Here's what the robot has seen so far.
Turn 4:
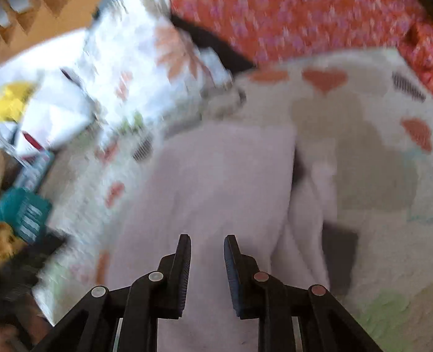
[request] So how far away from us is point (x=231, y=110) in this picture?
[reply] Approximately 31.7 centimeters.
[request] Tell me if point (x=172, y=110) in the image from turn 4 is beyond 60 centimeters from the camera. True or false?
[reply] False.
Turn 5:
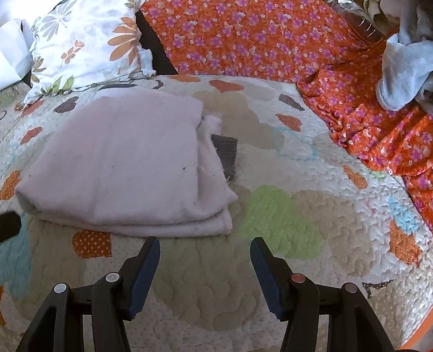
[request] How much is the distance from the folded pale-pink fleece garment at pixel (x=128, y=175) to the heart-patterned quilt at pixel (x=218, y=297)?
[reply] Approximately 12.3 centimeters.
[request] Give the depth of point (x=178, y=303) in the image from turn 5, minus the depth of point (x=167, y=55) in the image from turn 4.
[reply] -23.3 centimeters.
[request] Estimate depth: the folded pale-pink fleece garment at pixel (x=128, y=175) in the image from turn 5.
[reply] Approximately 15.1 centimeters.
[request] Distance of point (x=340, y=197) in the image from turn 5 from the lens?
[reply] Approximately 22.6 centimeters.
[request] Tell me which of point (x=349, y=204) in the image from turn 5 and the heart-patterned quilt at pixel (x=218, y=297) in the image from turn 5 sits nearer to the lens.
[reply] The heart-patterned quilt at pixel (x=218, y=297) in the image from turn 5.
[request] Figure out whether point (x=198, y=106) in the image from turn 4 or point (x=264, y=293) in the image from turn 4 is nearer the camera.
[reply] Point (x=264, y=293) in the image from turn 4.
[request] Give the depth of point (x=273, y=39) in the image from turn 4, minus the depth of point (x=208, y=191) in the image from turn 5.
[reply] 18.5 centimeters.
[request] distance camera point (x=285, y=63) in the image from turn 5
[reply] Approximately 51.8 centimeters.
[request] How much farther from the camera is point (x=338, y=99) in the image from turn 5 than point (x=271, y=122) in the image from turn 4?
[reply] 18.2 centimeters.
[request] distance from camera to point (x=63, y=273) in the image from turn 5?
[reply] Approximately 10.3 centimeters.
